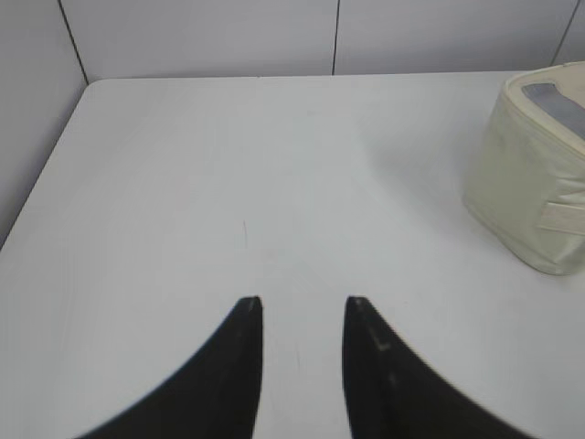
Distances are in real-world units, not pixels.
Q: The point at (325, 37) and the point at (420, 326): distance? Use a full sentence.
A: The direct distance between the point at (325, 37) and the point at (420, 326) works out to 460mm.
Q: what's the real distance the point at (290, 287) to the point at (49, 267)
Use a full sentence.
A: The actual distance between the point at (290, 287) and the point at (49, 267) is close to 233mm.
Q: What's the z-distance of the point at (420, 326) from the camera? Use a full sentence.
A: Along the camera's viewing axis, the point at (420, 326) is 393mm out.
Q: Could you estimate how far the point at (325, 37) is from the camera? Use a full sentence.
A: Along the camera's viewing axis, the point at (325, 37) is 676mm out.
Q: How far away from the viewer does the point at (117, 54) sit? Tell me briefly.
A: The depth of the point at (117, 54) is 664mm.
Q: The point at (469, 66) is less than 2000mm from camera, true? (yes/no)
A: yes
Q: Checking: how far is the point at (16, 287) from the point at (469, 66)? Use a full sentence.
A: The 3D distance between the point at (16, 287) and the point at (469, 66) comes to 696mm.
